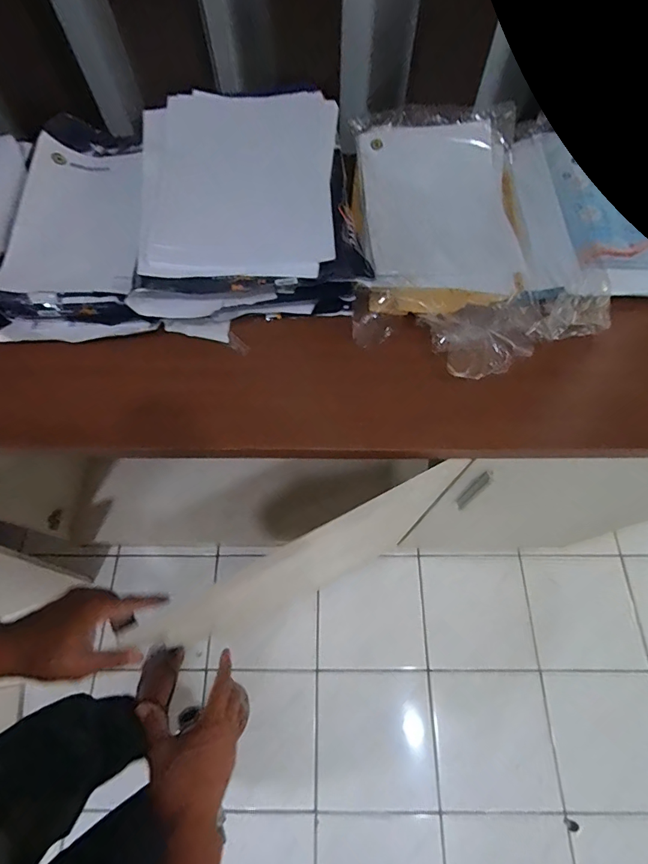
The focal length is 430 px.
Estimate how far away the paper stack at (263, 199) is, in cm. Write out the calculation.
Edge pixels: (217, 94), (217, 339)
Physical span: about 34.6 cm
Span in the image = 339 - 94 = 245 px
Depth = focal length * physical span / span in the image = 430 * 34.6 / 245 = 60.7 cm
